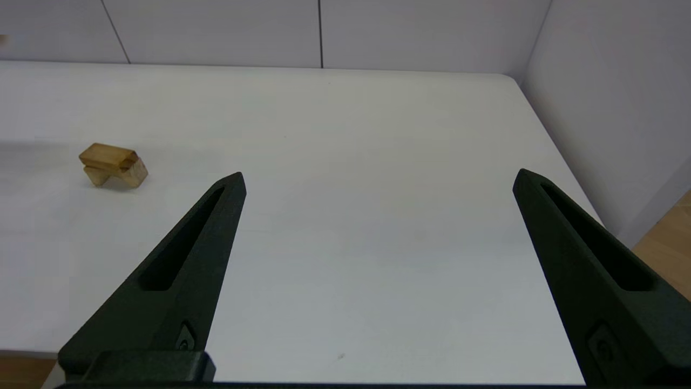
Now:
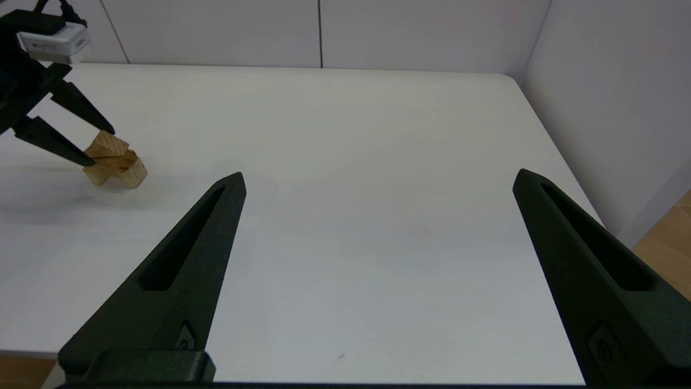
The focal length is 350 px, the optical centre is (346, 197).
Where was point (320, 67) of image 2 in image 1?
[321, 67]
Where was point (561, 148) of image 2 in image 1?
[560, 148]
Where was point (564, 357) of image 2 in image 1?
[563, 356]
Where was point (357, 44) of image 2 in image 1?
[356, 44]
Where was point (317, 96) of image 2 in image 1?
[317, 96]
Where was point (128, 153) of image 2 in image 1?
[129, 153]
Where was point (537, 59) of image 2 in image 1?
[537, 58]
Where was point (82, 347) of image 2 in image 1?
on the gripper
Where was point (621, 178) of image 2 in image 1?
[620, 178]
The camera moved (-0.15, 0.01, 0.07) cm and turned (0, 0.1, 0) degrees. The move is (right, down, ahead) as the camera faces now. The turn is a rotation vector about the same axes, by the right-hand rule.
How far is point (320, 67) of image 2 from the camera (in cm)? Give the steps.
Same point in image 1: (321, 67)
Lens distortion: small
With the camera's turn undone = (321, 67) rotated by (0, -0.1, 0) degrees = (320, 67)
Disparity in x = 320 - 320 = 0 px, too small to triangulate
Depth ~ 68.7 cm
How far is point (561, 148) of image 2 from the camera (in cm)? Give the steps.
Same point in image 1: (560, 148)
Lens distortion: small
With the camera's turn undone = (560, 148) rotated by (0, -0.1, 0) degrees = (559, 148)
Disparity in x = 559 - 561 = -2 px, too small to triangulate
Depth ~ 54.0 cm
